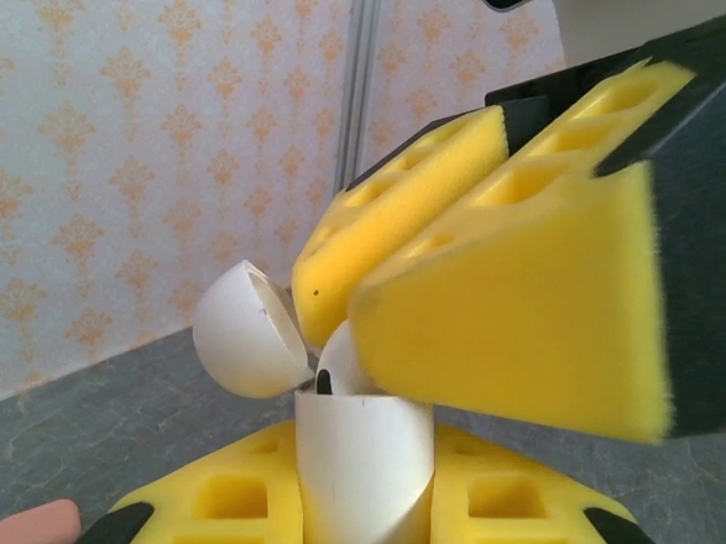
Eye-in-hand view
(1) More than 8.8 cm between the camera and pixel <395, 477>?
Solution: No
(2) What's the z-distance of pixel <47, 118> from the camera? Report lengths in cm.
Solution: ~50.7 cm
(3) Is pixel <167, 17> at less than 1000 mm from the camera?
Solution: Yes
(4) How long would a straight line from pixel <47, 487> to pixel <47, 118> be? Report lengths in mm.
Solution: ~369 mm
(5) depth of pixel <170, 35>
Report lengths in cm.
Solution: ~58.4 cm
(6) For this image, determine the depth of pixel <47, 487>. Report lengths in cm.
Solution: ~43.7 cm
